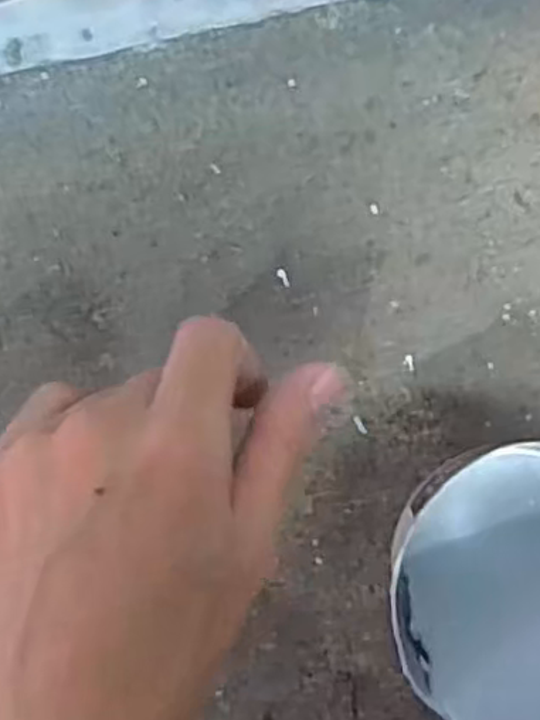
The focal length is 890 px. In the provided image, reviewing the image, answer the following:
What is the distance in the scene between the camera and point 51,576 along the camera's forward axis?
0.21m

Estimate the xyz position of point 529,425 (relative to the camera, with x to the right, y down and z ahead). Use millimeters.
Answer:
(181, 47, 616)

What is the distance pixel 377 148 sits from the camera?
653 millimetres

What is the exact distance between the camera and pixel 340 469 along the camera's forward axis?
0.63 m

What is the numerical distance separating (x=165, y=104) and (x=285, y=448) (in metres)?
0.48

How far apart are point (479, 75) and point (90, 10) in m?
0.31

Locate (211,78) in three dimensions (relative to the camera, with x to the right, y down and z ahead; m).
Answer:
(-0.042, -0.201, 0.677)

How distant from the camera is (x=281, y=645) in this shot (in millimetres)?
624

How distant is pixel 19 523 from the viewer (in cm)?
21.8

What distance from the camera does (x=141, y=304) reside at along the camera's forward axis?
0.67 metres

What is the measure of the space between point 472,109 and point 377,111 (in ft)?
0.22

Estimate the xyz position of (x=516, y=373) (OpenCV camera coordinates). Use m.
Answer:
(0.172, 0.011, 0.622)

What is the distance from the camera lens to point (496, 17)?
653 millimetres

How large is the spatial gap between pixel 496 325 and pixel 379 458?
0.12 metres

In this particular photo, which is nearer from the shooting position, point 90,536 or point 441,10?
point 90,536

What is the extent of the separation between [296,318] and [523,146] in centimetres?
19.5

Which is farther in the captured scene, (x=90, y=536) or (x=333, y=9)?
(x=333, y=9)

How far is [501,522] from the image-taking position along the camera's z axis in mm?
580

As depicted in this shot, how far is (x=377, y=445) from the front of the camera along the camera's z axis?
0.63 m

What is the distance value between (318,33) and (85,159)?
0.625ft

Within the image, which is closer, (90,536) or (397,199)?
(90,536)
